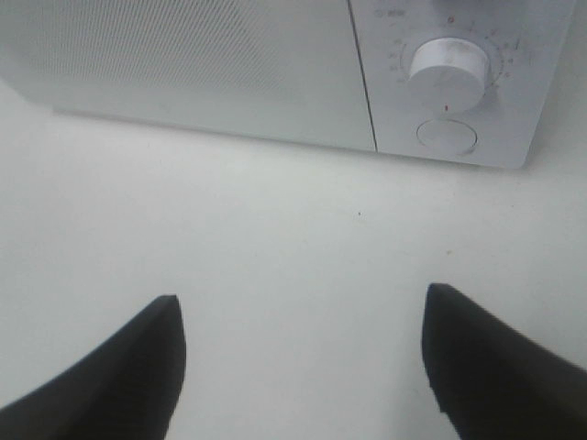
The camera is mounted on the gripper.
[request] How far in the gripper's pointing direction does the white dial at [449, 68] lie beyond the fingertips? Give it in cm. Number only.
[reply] 12.1
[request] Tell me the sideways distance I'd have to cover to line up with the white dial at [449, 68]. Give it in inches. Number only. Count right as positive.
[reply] 3.0
